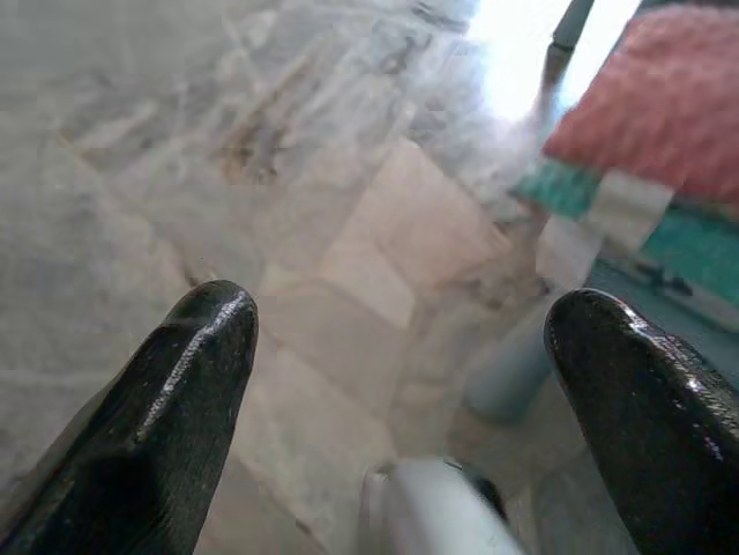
How far into the scene is the spot at pixel 438,202, counting from the camera? Reply in plain English.
The spot at pixel 438,202 sits about 90.3 centimeters away.
The spot at pixel 143,235 vs the spot at pixel 275,378: how much deeper into the scene is the first? Reply in plain English.
Roughly 15.4 centimeters.
How far away does the spot at pixel 650,384 sit from the point where this was shot? Reply in plain English.
About 6.8 centimeters.
What depth does the camera see the spot at pixel 681,470 at? Reply in plain English.
6.2 centimeters.
